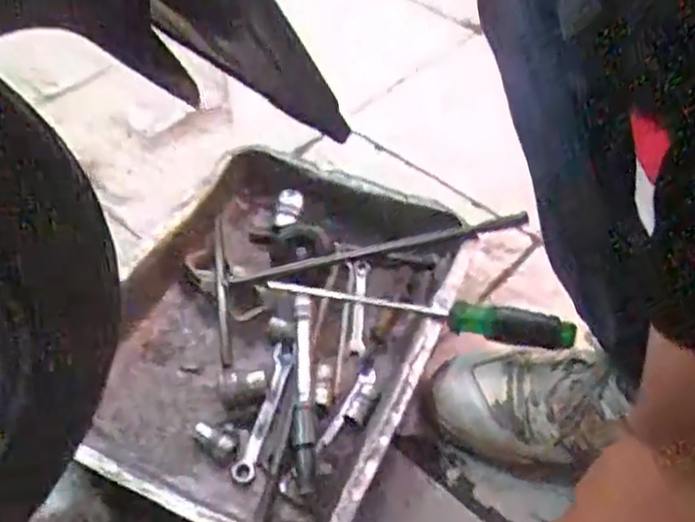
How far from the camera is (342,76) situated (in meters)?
1.06

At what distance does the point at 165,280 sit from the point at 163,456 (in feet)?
0.57

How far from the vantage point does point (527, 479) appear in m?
0.60

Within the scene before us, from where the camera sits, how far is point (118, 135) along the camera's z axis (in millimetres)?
887

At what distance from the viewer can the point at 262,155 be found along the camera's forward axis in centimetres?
75.7

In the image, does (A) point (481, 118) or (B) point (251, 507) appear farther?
(A) point (481, 118)

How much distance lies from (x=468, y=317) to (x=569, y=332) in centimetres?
8.4

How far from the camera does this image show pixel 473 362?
63.0 centimetres

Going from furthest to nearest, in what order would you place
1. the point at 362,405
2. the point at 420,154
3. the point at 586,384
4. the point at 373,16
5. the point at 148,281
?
the point at 420,154 > the point at 373,16 > the point at 148,281 > the point at 362,405 > the point at 586,384

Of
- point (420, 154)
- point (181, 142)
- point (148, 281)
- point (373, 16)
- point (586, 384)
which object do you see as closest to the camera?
point (586, 384)

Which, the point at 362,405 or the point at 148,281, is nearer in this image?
the point at 362,405

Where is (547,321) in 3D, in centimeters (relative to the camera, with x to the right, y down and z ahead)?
(17.0, 5.2, 61.4)

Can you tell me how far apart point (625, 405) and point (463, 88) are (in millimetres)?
731

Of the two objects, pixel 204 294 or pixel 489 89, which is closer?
pixel 204 294

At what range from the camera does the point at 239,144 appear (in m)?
0.85

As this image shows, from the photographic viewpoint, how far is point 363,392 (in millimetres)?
633

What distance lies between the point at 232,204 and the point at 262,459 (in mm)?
277

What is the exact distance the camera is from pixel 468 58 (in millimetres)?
1147

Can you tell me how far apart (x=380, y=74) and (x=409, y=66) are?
2.09 inches

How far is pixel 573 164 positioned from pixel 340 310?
32.2cm

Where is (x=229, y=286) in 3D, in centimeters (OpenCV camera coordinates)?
(-11.3, 2.4, 68.5)

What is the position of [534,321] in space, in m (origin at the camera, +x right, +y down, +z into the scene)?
(0.160, 0.052, 0.618)

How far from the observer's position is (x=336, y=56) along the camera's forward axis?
104.9cm
